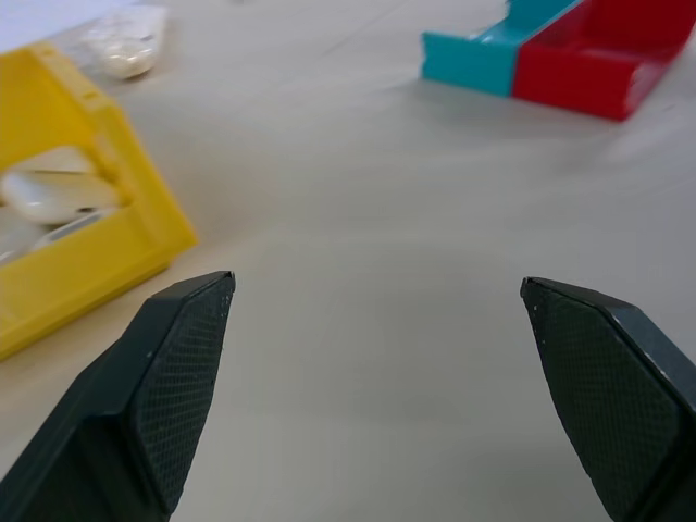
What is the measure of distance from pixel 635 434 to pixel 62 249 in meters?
0.20

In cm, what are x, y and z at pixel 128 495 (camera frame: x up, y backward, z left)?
(-3.3, -6.1, 3.1)

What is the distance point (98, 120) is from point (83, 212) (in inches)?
2.45

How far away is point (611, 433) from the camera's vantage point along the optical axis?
0.07 m

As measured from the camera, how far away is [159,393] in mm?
63

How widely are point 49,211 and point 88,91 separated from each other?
2.68 inches

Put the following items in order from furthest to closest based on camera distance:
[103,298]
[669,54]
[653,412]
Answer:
[669,54] > [103,298] > [653,412]

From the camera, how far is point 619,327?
0.226 feet

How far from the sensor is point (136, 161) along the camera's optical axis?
192 millimetres

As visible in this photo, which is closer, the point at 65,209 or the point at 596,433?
the point at 596,433

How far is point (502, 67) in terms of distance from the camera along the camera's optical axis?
279 millimetres

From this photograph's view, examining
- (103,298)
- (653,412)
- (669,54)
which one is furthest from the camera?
(669,54)

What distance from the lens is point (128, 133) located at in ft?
0.62

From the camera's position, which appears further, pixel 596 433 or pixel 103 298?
pixel 103 298

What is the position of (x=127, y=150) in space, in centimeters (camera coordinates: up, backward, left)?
(5.0, -19.0, 9.8)

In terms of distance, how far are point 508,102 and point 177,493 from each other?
11.72 inches

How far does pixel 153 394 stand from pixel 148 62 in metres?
0.45

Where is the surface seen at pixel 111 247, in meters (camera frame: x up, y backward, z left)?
(0.007, -0.191, 0.105)

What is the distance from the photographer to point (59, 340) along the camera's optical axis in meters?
0.20

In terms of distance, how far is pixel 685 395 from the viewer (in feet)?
0.19

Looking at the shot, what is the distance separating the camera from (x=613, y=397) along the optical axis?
68 mm

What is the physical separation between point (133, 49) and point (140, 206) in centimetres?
30.6
